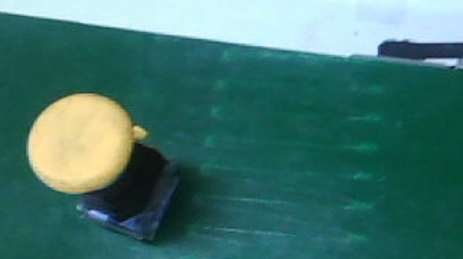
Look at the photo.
In reality, the yellow button at (82, 137) is 0.04 metres wide.
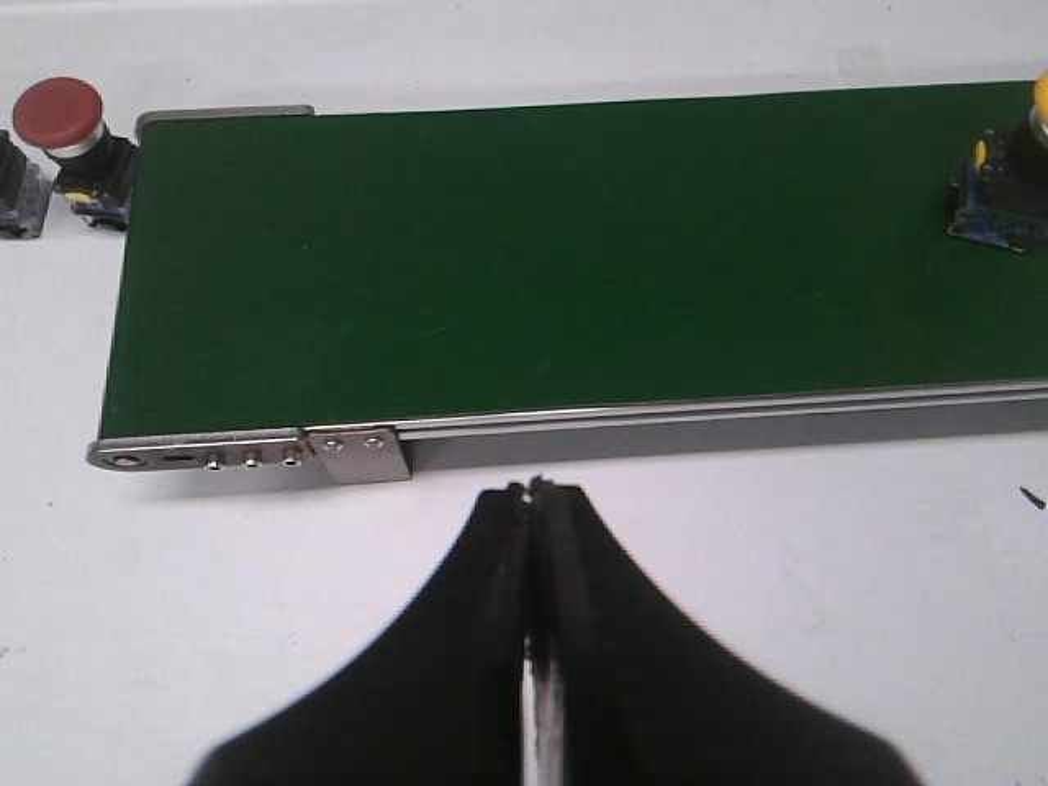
In reality, the red button at (56, 113) is 0.04 metres wide.
